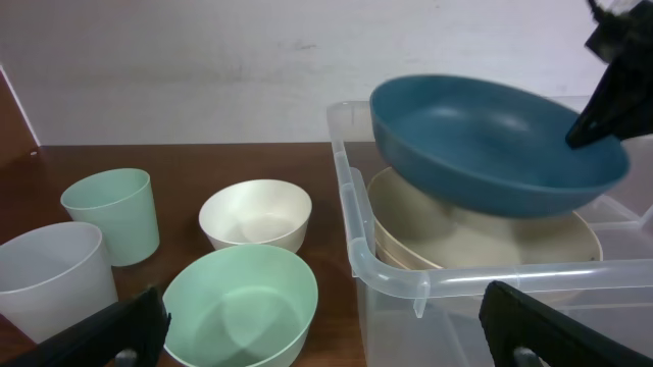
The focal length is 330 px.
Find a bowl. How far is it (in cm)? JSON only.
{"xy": [257, 212], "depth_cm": 40.4}
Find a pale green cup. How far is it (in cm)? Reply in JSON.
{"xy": [114, 213], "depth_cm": 30.7}
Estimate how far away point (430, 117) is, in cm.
31.3
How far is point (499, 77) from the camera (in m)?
0.573
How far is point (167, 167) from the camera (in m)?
0.552
